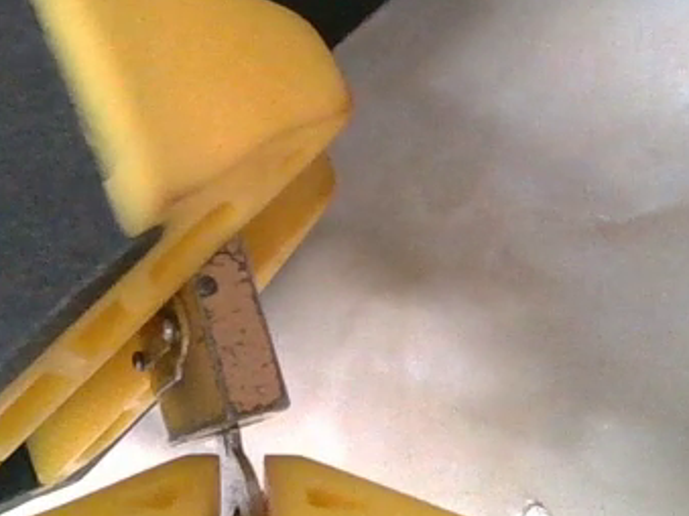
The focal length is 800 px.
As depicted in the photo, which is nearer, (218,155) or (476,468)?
(218,155)

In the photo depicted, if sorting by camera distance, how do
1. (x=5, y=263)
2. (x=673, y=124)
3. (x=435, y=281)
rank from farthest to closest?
(x=435, y=281)
(x=673, y=124)
(x=5, y=263)

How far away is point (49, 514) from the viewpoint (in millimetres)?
74

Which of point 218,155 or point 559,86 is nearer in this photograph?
point 218,155

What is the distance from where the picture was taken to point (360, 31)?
0.16m

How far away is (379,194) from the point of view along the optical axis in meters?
0.15

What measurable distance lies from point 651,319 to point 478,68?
50 mm

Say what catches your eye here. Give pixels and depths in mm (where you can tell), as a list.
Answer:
- padlock (222, 352): 93 mm
- key (248, 506)

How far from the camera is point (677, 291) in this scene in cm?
11.4

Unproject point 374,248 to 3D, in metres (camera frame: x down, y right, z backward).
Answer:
(-0.002, 0.005, -0.147)

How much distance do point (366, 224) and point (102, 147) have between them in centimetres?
7.9

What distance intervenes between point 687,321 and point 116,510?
0.255 feet

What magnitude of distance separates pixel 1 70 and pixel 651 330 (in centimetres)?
9.0

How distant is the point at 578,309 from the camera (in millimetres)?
122

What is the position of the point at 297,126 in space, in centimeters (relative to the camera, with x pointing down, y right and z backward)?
(-1.5, -0.5, -9.1)

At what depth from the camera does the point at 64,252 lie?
2.80 inches

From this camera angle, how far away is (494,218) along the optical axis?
13.3 centimetres

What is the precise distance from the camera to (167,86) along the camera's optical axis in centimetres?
7.9
